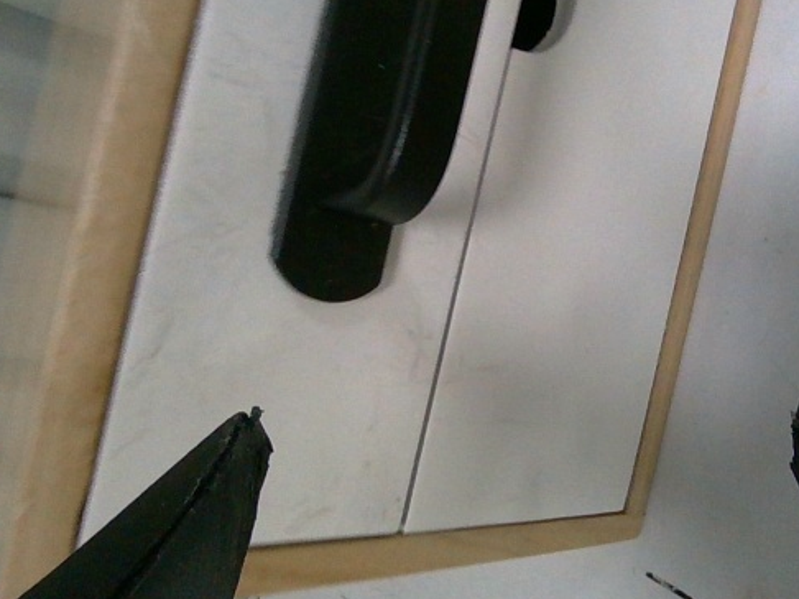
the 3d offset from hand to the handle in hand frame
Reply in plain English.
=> Go 0.020 m to the left, 0.040 m up and 0.056 m forward.
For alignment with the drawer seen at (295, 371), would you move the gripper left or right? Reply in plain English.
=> I'd say left.
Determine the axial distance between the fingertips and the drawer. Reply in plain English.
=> 0.041 m or so.
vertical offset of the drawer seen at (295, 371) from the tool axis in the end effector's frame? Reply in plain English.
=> For the arm to point straight at the drawer seen at (295, 371), its up/down shift in the end effector's frame is 0.028 m down.
